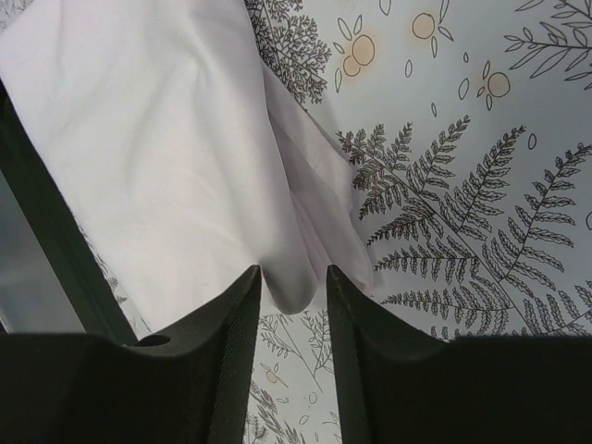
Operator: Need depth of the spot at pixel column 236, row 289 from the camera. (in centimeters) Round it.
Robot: 12 cm
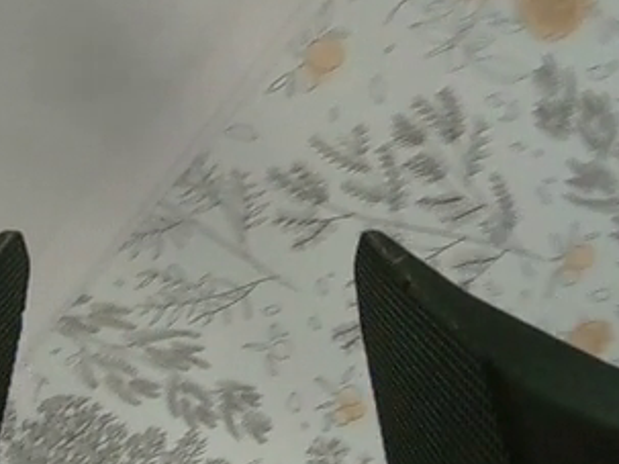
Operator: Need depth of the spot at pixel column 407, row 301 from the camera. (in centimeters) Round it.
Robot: 12 cm
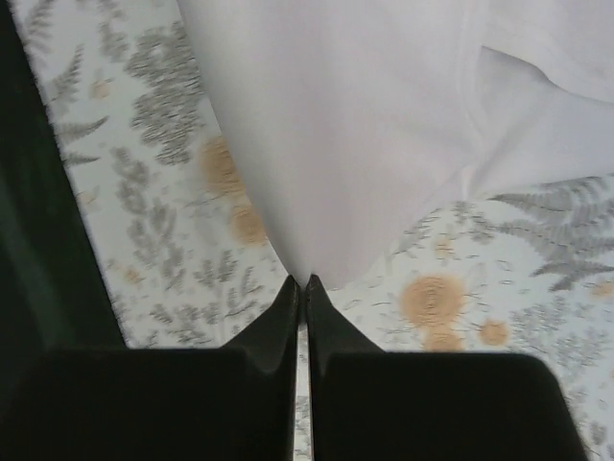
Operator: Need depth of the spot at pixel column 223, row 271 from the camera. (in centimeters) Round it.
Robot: 27 cm
